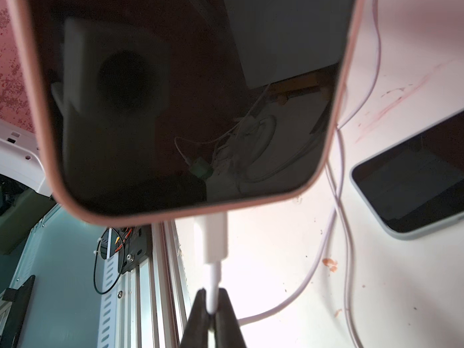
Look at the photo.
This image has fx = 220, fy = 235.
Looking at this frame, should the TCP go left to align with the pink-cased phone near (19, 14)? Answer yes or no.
Yes.
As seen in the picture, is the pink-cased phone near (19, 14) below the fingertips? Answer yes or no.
No.
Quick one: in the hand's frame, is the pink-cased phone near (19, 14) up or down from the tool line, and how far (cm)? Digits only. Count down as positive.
-9.3
